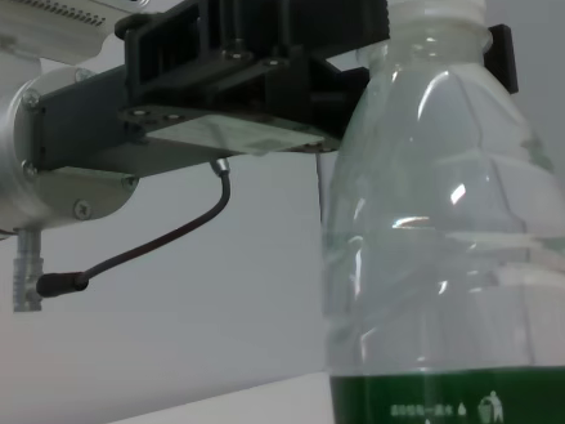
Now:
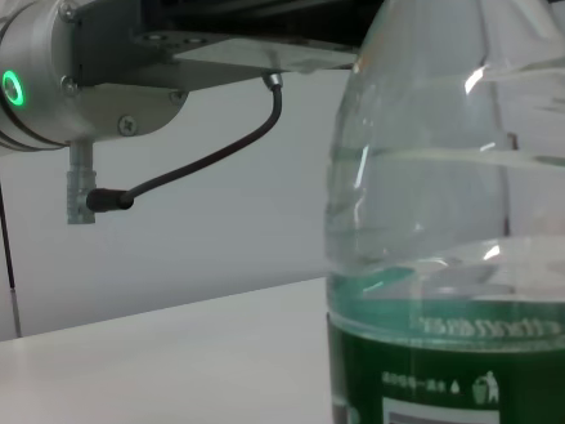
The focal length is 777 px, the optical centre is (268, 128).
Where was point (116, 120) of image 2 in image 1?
[72, 204]
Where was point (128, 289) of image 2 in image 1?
[38, 409]
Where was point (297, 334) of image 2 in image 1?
out of view
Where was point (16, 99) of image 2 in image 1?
out of view
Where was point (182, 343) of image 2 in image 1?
out of view
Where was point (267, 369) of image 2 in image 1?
out of view
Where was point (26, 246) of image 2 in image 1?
out of view
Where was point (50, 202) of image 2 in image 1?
out of view
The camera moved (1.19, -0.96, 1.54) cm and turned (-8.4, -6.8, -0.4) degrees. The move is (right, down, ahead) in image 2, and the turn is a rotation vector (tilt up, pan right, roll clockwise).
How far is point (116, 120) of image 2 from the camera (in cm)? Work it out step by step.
Match in image 1: (72, 204)
Lens distortion: small
With the camera's turn undone = (72, 204) rotated by (8.4, 6.8, 0.4) degrees = (168, 88)
Parallax in x = 168 - 116 = 52 px
Pixels from centre = 168 - 268 = -100 px
Depth = (focal length * move right - pixels from centre * move ahead) / parallax = (777 * 1.19 - (-100) * 1.54) / 52 = (924.63 - (-154)) / 52 = 1078.63 / 52 = 20.7 cm
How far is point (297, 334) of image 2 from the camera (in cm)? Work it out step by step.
Match in image 1: out of view, so can't triangulate
Depth: about 67.5 cm
